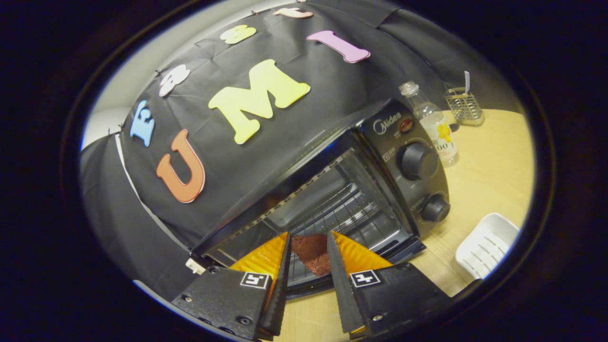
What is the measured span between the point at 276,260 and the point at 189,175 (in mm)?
642

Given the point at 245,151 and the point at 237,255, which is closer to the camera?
the point at 237,255

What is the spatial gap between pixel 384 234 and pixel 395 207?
0.07 m

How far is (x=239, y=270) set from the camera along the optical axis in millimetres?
72

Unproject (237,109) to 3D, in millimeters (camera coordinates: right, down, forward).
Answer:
(-258, -283, 494)

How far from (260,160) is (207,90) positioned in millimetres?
457

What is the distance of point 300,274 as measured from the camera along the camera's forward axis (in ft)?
0.67

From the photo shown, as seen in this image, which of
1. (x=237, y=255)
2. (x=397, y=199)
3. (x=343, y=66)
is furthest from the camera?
(x=343, y=66)

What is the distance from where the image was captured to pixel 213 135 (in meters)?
0.51

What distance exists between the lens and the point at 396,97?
0.46 m

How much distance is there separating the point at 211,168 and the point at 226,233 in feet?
1.57

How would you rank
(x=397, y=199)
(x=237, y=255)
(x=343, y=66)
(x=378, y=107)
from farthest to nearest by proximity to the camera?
(x=343, y=66), (x=237, y=255), (x=397, y=199), (x=378, y=107)

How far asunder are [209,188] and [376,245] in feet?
1.96

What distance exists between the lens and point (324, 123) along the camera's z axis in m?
0.50

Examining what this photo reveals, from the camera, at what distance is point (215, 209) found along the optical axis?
0.53 metres

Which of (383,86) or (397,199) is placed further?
(383,86)

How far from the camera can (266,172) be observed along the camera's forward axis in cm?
53.6

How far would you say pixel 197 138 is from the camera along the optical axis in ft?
1.67

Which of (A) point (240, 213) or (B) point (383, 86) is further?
(B) point (383, 86)

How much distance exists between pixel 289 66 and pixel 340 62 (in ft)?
0.68

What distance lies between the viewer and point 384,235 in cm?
17.0

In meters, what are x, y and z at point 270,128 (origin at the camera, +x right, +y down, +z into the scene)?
(-0.122, -0.185, 0.508)

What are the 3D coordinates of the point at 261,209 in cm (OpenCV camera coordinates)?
(-4.1, 3.7, 13.5)
